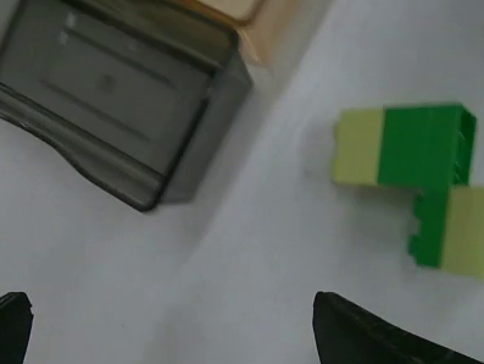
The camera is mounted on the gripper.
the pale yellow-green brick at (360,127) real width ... 1.8 cm
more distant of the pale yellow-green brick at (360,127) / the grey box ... the grey box
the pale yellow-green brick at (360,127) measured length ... 3.1 cm
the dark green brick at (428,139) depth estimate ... 18.4 cm
